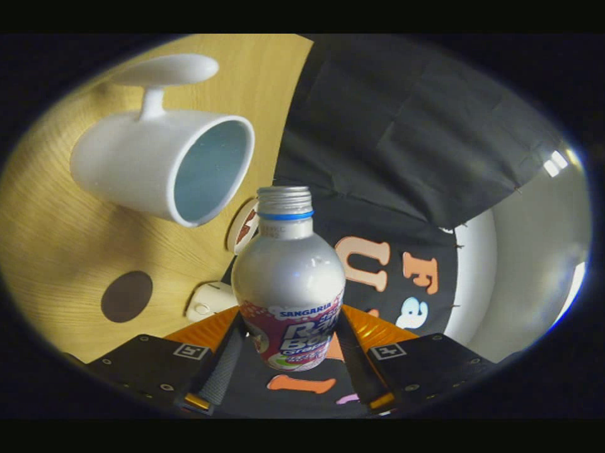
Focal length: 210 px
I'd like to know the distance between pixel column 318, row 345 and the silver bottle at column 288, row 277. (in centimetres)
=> Around 6.7 centimetres, point to point.
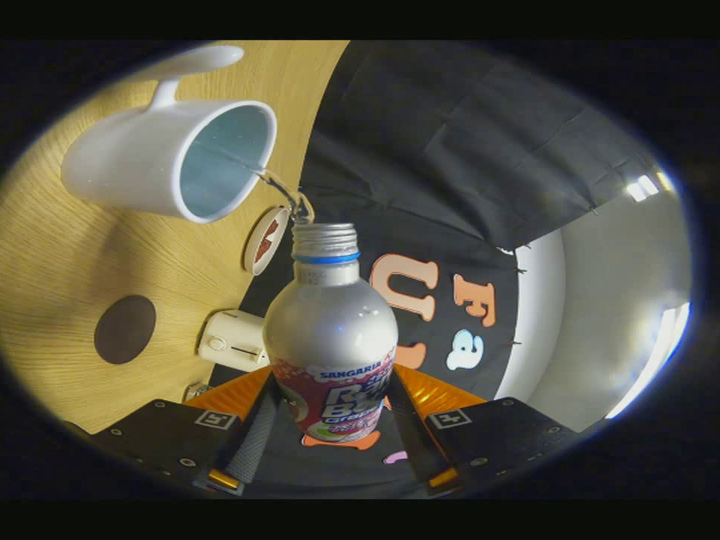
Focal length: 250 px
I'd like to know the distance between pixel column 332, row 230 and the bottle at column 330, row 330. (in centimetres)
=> Around 4.4 centimetres, point to point.
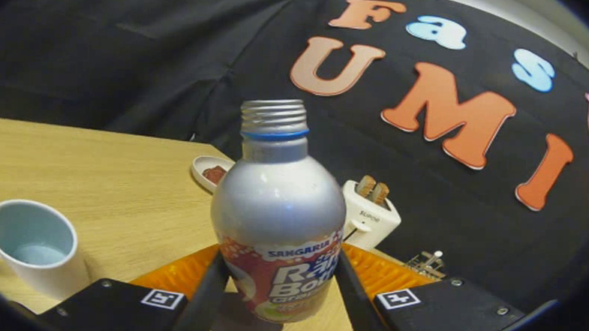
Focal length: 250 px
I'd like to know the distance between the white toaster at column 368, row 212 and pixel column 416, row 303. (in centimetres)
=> Around 35.8 centimetres, point to point.
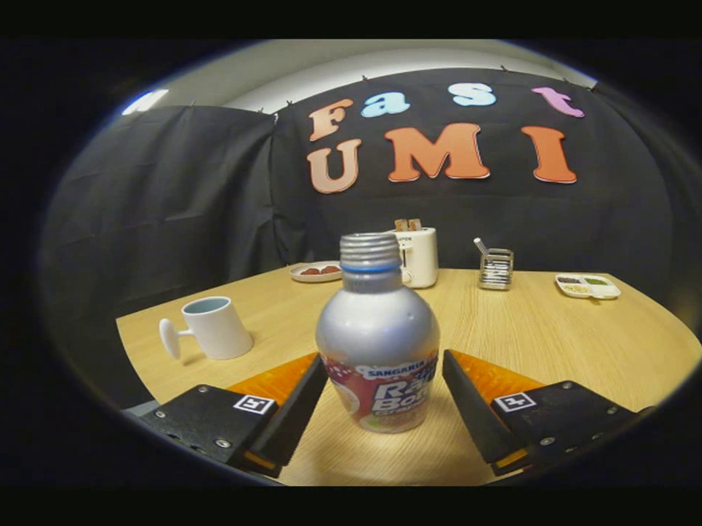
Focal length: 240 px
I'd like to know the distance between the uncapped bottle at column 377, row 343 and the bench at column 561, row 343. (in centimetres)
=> Around 27.2 centimetres, point to point.
